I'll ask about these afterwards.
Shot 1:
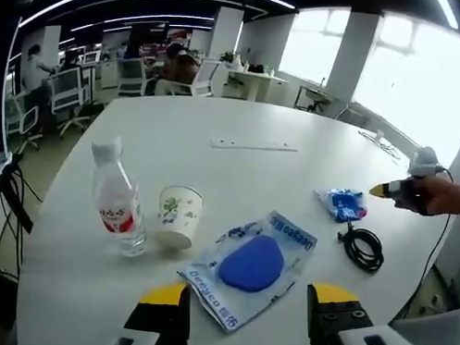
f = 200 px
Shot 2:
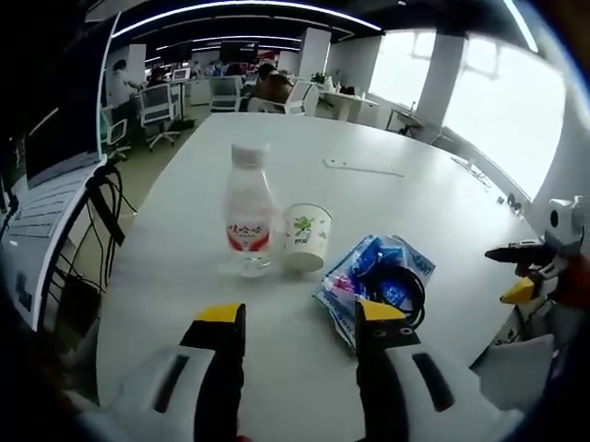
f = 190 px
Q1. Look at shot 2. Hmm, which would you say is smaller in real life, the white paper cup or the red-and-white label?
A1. red-and-white label

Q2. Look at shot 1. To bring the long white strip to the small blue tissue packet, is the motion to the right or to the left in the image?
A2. right

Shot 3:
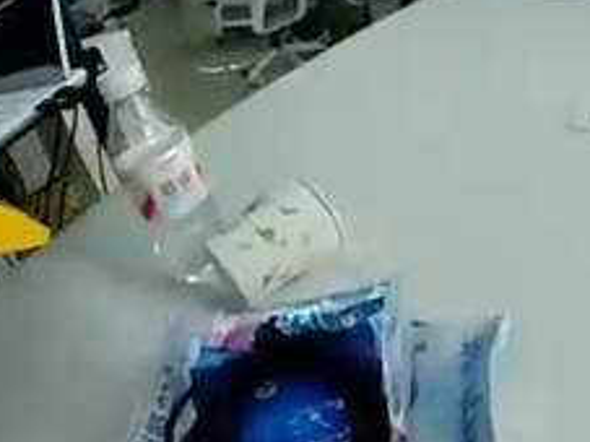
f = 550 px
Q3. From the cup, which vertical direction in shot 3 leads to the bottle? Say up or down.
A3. up

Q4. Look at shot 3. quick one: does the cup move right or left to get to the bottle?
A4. left

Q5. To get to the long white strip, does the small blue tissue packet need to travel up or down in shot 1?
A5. up

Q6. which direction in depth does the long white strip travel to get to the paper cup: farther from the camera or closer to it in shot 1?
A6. closer

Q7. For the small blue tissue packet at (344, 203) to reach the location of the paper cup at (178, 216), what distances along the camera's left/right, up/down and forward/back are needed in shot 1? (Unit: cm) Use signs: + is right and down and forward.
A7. -33.3, 1.5, -19.8

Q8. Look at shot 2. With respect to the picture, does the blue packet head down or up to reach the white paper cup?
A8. up

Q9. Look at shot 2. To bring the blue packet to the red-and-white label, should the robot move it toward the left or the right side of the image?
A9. left

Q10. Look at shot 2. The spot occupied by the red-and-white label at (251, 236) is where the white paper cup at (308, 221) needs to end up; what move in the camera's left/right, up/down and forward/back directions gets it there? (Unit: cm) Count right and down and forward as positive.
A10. -5.8, 1.5, -7.2

